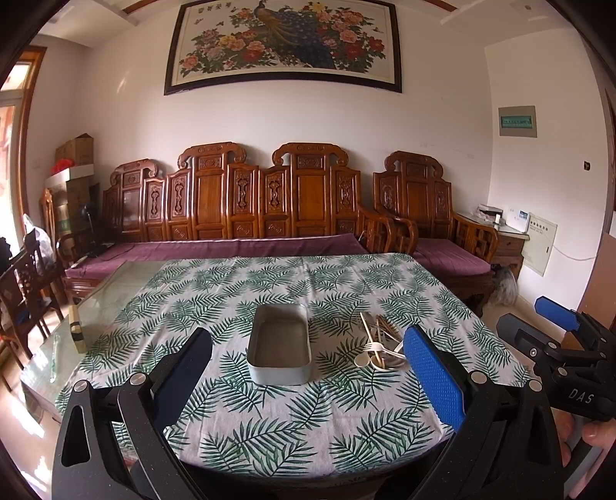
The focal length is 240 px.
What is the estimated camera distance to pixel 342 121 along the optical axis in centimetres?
146.2

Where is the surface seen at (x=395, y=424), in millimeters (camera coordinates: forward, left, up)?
(318, -152, -281)

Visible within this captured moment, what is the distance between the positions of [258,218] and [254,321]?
1.14 metres

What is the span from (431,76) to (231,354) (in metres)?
2.27

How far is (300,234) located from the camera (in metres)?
1.60

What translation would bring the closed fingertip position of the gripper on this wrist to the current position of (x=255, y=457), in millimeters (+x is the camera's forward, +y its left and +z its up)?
(133, 79, -264)

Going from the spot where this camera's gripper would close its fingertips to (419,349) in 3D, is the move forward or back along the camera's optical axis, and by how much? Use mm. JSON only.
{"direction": "back", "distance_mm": 34}

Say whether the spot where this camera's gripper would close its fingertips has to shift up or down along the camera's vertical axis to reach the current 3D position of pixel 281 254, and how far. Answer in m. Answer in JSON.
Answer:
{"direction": "up", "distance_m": 0.078}

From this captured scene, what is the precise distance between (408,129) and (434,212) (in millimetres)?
686

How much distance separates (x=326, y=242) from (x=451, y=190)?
3.801ft

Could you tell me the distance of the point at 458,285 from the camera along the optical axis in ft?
3.82

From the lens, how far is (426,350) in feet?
0.30

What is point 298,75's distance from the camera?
1.29 meters

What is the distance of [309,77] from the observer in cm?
129.6

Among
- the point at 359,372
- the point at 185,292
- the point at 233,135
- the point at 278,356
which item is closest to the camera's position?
the point at 359,372

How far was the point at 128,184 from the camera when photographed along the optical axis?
1.41 m

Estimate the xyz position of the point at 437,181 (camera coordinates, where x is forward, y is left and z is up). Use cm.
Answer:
(159.5, -103.1, 63.5)

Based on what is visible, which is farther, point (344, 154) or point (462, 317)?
point (344, 154)

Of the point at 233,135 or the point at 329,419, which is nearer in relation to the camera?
the point at 329,419

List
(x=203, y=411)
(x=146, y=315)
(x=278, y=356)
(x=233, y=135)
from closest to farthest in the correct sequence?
1. (x=203, y=411)
2. (x=278, y=356)
3. (x=146, y=315)
4. (x=233, y=135)

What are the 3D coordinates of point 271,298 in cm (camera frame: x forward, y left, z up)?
(69.1, 10.7, -10.9)

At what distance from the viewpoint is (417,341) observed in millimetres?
100

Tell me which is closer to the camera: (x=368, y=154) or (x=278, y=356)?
(x=278, y=356)

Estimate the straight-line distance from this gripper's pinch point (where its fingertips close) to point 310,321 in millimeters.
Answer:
483

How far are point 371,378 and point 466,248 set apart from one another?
4.899 ft

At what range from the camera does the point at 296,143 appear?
1472 millimetres

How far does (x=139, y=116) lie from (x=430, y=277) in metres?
2.23
